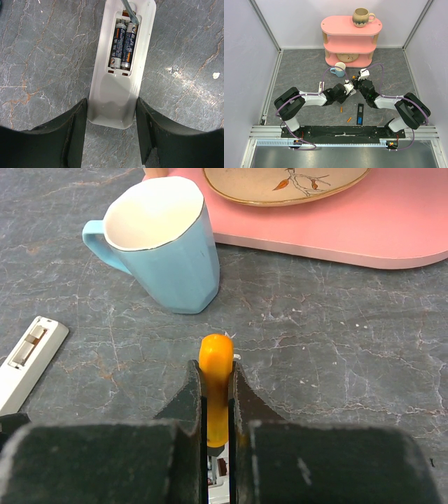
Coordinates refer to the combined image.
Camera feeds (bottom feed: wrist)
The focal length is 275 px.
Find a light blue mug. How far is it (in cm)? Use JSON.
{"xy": [164, 245], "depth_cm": 19.1}
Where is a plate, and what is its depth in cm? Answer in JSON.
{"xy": [280, 182], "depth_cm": 30.6}
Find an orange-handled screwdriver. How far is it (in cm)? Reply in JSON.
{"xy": [216, 360], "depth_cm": 11.9}
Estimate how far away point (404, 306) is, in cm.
25.6
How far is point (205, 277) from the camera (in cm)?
24.5
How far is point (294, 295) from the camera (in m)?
0.283
